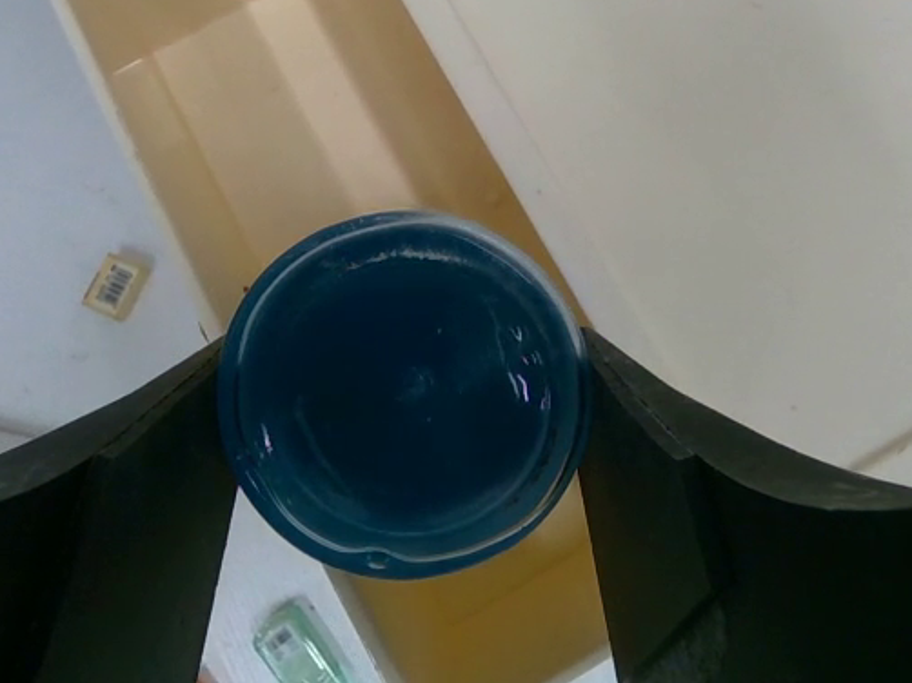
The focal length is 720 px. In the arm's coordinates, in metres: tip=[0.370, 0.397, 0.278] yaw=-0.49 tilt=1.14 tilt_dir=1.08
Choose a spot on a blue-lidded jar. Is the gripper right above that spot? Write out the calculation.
Blue-lidded jar: pixel (406, 402)
Where the gripper would land: (411, 346)
Error right in the image ≈ 0.000 m
Error up in the image ≈ -0.013 m
Image right, in the arm's axes = (cos(yaw), sin(yaw)) = (cos(-0.49), sin(-0.49)) = (0.882, -0.471)
Image up, in the arm's axes = (-sin(yaw), cos(yaw)) = (0.471, 0.882)
Move = error right · image right + error up · image up = 0.000 · (0.882, -0.471) + (-0.013) · (0.471, 0.882) = (-0.006, -0.011) m
New position = tip + move = (0.370, 0.397) + (-0.006, -0.011) = (0.364, 0.386) m
Distance to move = √((-0.006)² + (-0.011)²) = 0.013 m
Lined up (within 0.02 m)? 0.013 < 0.02, so yes
